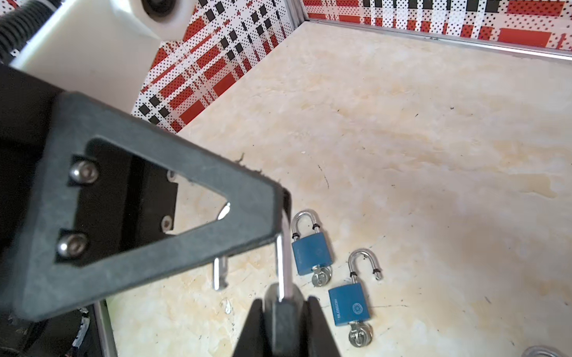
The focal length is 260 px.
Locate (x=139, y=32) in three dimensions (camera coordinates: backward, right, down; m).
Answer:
(-0.112, -0.065, -0.061)

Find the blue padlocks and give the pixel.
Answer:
(309, 253)

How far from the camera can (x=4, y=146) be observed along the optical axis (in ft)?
0.25

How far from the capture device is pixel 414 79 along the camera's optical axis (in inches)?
17.72

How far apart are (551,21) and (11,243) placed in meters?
0.63

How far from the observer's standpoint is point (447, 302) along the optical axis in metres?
0.27

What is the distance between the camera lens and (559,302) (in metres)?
0.24

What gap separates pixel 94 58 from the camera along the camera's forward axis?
0.10 m

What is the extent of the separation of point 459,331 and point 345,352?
0.362 ft

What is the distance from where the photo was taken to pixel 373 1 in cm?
57.9

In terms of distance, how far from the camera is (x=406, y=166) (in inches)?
14.47

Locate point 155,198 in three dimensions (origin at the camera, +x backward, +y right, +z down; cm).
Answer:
(-10.9, -5.5, 0.7)

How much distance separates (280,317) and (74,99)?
0.296ft

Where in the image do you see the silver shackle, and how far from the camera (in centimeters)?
(282,262), 7.9 centimeters

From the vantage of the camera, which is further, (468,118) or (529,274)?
(468,118)

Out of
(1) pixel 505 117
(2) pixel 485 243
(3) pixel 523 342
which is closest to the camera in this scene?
(3) pixel 523 342

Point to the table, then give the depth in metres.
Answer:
(467, 182), 0.327 metres

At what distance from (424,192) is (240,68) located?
58.1cm

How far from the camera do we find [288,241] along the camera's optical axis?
0.08 meters

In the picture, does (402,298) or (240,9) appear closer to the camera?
(402,298)
